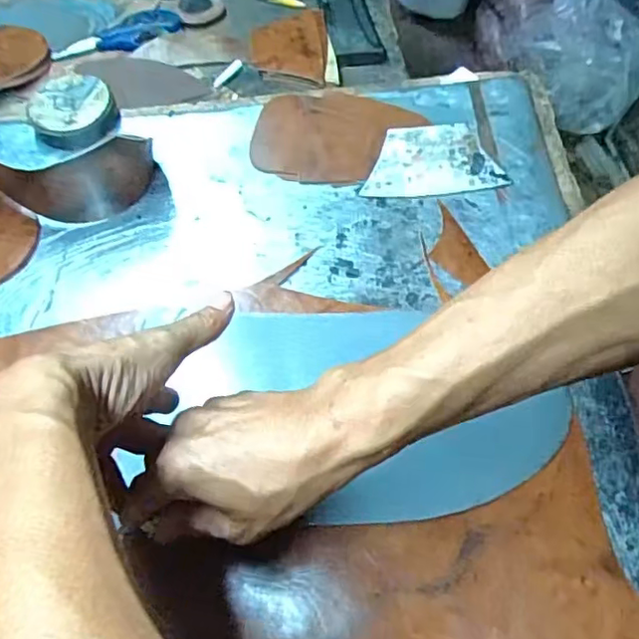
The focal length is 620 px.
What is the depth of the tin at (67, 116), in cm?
58.1
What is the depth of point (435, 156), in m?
0.53
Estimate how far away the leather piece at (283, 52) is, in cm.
66.3
